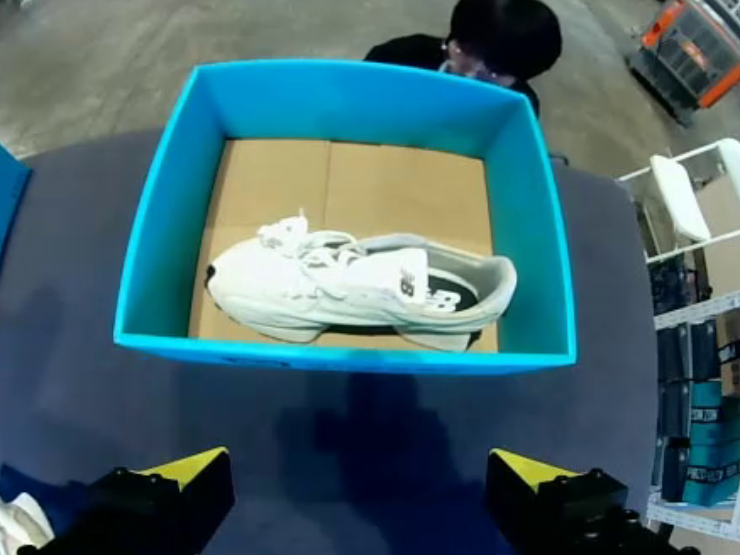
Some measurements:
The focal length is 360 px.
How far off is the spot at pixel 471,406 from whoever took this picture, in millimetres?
371 millimetres
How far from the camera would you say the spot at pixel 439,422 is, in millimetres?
362 millimetres
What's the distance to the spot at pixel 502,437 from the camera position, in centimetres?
36.4 centimetres
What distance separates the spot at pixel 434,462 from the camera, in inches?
13.7 inches
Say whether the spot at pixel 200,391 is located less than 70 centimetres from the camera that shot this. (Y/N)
Y
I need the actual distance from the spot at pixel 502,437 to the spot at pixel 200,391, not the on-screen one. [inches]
13.7 inches
